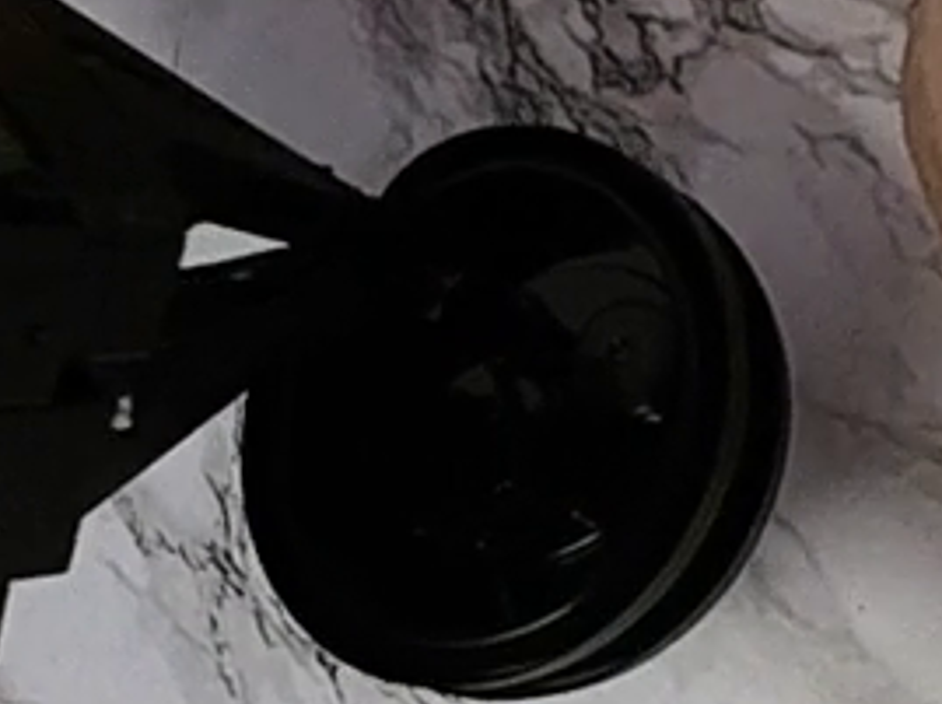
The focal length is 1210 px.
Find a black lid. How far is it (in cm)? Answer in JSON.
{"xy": [509, 404], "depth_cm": 19.4}
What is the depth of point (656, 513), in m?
0.165
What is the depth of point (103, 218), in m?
0.120
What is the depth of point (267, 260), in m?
0.196
